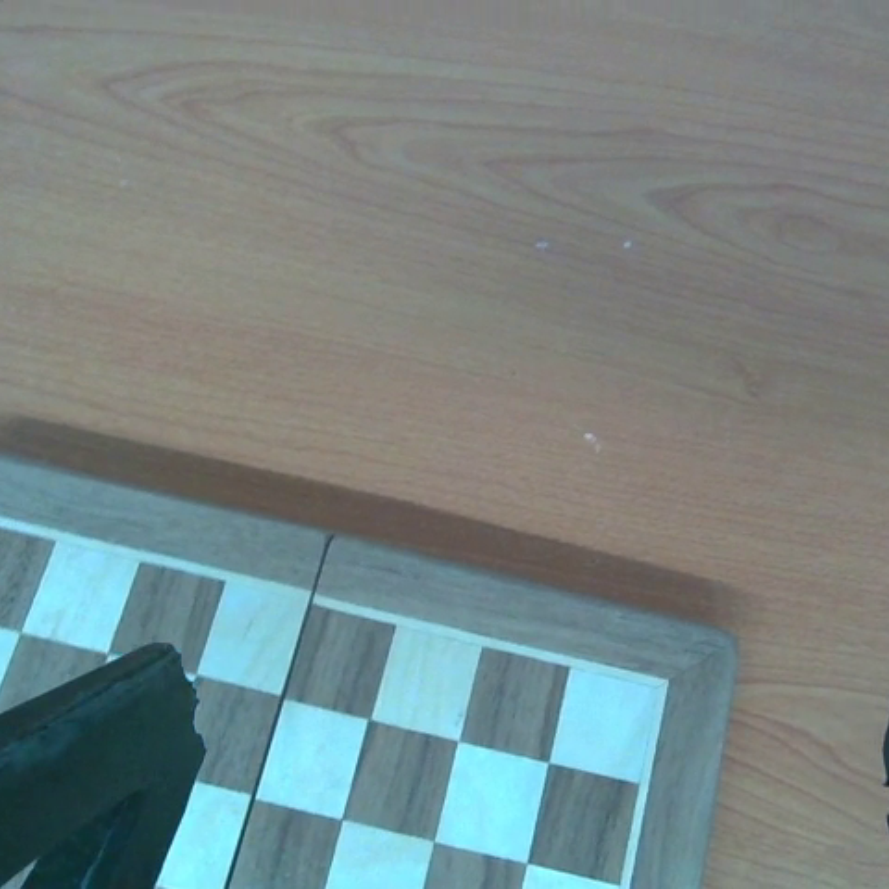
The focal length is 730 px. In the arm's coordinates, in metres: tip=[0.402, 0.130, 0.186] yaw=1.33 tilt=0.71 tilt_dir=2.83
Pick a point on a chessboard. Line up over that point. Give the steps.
Chessboard: pixel (419, 723)
Going straight down, the gripper lands at: (523, 659)
Error right in the image ≈ -0.033 m
Error up in the image ≈ -0.020 m
Image right, in the arm's axes = (cos(yaw), sin(yaw)) = (cos(1.33), sin(1.33)) = (0.238, 0.971)
Image up, in the arm's axes = (-sin(yaw), cos(yaw)) = (-0.971, 0.238)
Move = error right * image right + error up * image up = -0.033 * (0.238, 0.971) + (-0.020) * (-0.971, 0.238) = (0.012, -0.037) m
Goal = tip + move = (0.402, 0.130) + (0.012, -0.037) = (0.414, 0.093) m
Distance to move = sqrt(0.012^2 + (-0.037)^2) = 0.039 m
Lined up to begin with (within 0.02 m)? 0.039 >= 0.02, so no
